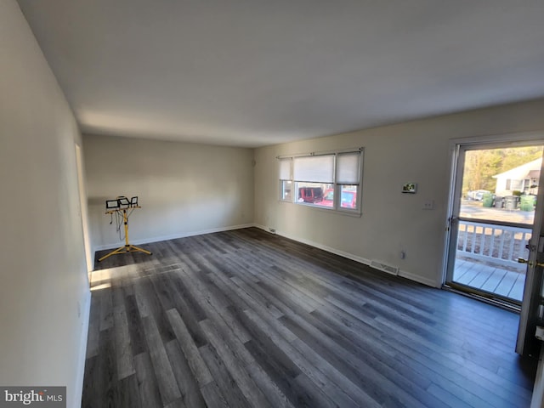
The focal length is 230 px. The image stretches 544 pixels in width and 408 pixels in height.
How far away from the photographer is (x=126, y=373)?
1842 mm

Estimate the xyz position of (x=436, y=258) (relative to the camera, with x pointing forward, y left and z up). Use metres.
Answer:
(3.23, -2.34, -0.78)

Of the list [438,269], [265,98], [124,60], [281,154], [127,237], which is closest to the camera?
[124,60]

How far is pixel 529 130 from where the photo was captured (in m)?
2.46

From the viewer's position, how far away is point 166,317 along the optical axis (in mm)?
2566

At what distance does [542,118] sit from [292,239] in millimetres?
4372

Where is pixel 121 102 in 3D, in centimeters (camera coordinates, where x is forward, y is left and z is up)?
(255, 169, 114)

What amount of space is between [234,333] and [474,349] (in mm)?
2283

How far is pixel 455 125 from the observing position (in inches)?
117

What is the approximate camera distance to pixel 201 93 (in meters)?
2.29

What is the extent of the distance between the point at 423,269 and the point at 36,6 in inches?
177

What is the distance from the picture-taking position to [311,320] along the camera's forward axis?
99.3 inches

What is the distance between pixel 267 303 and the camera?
284 cm

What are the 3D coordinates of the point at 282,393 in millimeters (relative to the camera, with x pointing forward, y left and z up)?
(1683, -79, -1407)

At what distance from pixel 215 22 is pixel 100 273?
4.08 m

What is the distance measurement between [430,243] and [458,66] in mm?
2415

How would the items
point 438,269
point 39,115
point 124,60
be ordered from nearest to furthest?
1. point 39,115
2. point 124,60
3. point 438,269

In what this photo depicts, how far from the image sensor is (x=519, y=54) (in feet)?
5.01

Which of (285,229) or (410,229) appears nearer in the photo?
(410,229)

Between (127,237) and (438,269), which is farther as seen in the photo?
(127,237)

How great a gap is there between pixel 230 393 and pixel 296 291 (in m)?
1.61

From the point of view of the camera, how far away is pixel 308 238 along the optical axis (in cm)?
525

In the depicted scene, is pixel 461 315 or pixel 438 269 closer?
pixel 461 315
